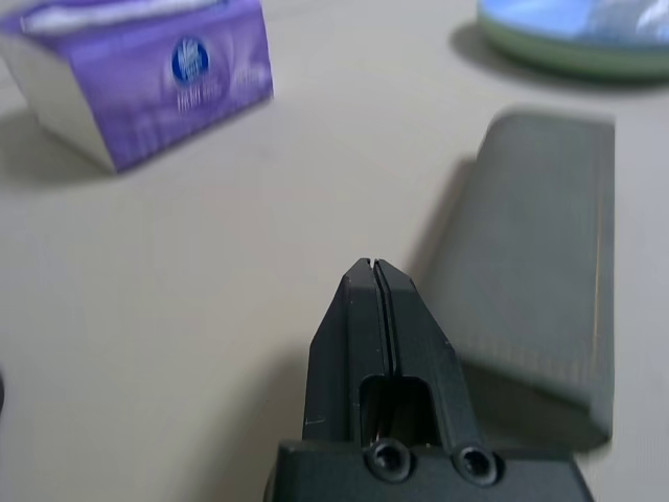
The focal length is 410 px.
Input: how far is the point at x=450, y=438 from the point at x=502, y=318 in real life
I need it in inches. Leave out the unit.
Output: 2.5
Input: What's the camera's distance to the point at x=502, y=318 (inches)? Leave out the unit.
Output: 4.7
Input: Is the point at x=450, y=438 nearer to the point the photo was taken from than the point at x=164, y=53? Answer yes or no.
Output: Yes
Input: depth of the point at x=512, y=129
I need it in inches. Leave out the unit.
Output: 7.7
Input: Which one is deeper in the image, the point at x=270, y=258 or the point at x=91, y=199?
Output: point at x=91, y=199
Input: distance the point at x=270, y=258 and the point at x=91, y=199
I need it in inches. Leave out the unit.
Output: 4.2
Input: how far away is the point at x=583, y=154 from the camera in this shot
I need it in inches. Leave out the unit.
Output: 7.1
